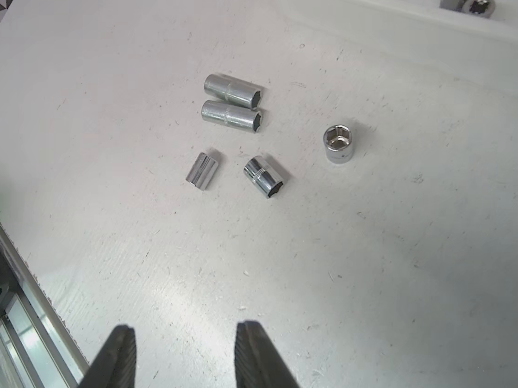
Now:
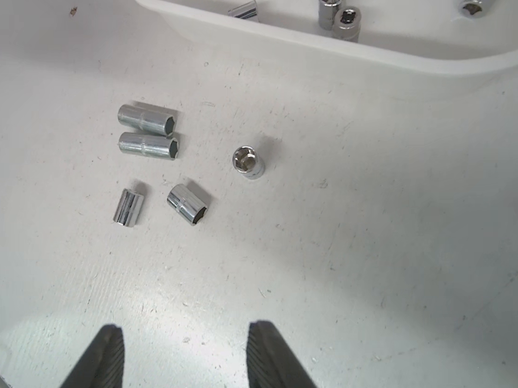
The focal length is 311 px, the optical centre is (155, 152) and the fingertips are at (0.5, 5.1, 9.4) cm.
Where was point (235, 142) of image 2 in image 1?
[323, 124]
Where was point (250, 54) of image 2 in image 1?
[356, 37]
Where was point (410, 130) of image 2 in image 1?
out of view
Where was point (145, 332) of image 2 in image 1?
[200, 293]
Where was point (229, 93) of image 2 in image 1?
[323, 76]
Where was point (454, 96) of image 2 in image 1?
out of view
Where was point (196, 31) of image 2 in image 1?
[302, 6]
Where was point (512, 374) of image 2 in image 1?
out of view
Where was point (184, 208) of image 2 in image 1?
[261, 180]
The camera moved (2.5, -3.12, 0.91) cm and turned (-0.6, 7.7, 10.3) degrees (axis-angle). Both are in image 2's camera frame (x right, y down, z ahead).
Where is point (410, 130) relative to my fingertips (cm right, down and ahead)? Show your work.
Same point in image 1: out of view, so can't triangulate
Depth ≈ 17.9 cm
Right of the camera = (x − centre x) × depth / focal length = (410 − 155) × 17.9 / 311 = 14.7 cm
Down from the camera = (y − centre y) × depth / focal length = (130 − 152) × 17.9 / 311 = -1.3 cm
From the fingertips = (right, down, depth) − fingertips = (14.7, -1.3, 17.9) − (0.5, 5.1, 9.4) = (14.2, -6.4, 8.5) cm
If I closed now, would that point be between the fingertips? no
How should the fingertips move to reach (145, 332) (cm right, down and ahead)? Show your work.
Same point in image 1: (200, 293)
Lens distortion: small
Corrected for the turn = (200, 293) rotated by (0.6, -7.7, -10.3) degrees = (182, 281)
Shift in y = 281 − 332 = -51 px
Pixels from centre = 281 − 152 = 129 px
Depth = (focal length × move down − pixels from centre × move ahead) / shift = (311 × (-3.12) − 129 × 0.91) / (-51) = (-970.32 − 117.39) / (-51) = -1087.71 / (-51) = 21.3 cm
Right of the camera ≈ -0.7 cm
Down from the camera ≈ 11.4 cm
From the fingertips = (right, down, depth) − fingertips = (-0.7, 11.4, 21.3) − (0.5, 5.1, 9.4) = (-1.2, 6.3, 11.9) cm
If I closed now, would that point be between the fingertips? no
